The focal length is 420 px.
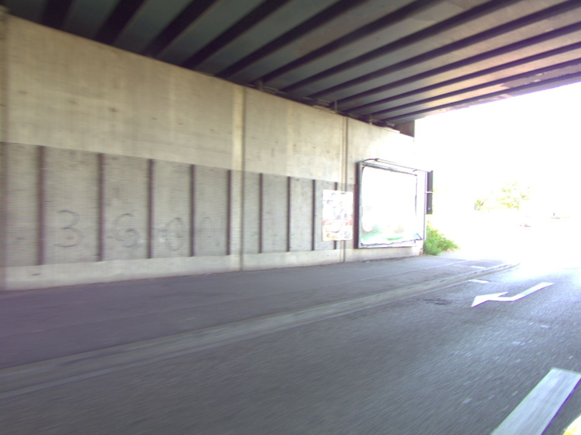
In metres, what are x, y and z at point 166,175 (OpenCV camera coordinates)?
(-2.65, -0.88, 8.71)

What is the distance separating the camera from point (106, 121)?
773 cm

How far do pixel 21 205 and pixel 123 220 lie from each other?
6.14 feet

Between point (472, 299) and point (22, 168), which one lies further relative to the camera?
point (472, 299)

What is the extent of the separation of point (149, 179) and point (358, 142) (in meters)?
7.69

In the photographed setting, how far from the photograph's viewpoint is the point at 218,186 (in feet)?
31.9

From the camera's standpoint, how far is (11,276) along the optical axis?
6508 mm

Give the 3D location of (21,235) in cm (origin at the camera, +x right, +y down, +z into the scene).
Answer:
(-457, 29, 662)

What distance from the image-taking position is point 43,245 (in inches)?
269

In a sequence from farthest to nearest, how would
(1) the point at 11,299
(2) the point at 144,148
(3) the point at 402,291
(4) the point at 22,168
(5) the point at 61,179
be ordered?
1. (3) the point at 402,291
2. (2) the point at 144,148
3. (5) the point at 61,179
4. (4) the point at 22,168
5. (1) the point at 11,299

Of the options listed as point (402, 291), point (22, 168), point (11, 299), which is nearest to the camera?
point (11, 299)

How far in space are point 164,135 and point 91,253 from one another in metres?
2.81

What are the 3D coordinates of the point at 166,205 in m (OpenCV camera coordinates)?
(-2.67, -0.25, 8.71)

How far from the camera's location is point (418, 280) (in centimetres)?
1008

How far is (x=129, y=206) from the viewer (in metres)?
8.06

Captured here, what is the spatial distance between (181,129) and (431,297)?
622cm

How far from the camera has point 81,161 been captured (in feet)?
24.2

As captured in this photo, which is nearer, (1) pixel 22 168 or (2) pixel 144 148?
(1) pixel 22 168

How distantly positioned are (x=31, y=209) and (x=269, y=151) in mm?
5934

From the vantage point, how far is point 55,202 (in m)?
7.04

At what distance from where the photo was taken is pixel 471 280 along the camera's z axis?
446 inches

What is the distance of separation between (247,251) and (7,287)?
17.6ft

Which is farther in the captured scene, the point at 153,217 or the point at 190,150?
the point at 190,150
